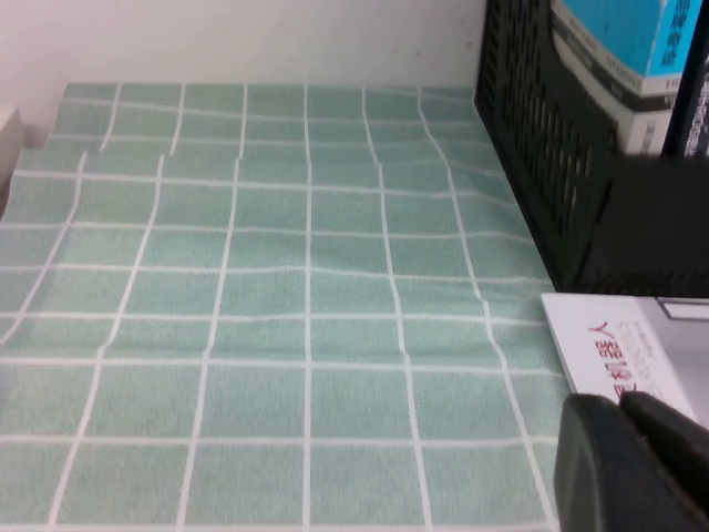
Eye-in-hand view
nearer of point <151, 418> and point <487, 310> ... point <151, 418>
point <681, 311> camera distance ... 37.3 centimetres
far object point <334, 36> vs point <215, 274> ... point <334, 36>
